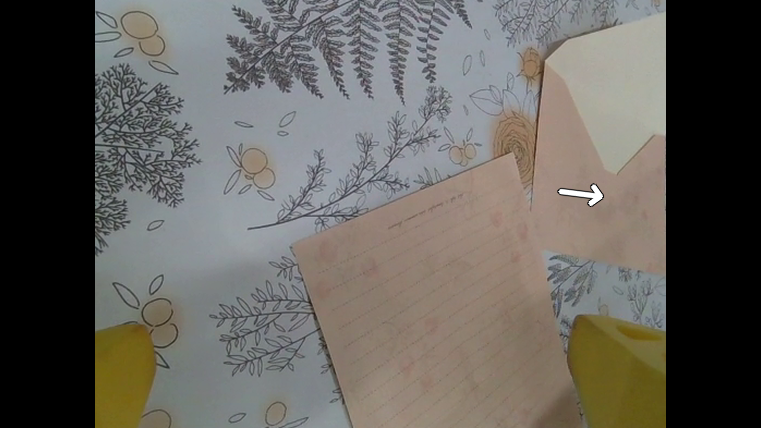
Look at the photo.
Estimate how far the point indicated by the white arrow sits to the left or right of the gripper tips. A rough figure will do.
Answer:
right 0.16m
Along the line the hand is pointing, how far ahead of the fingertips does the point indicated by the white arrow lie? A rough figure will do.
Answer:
0.18m
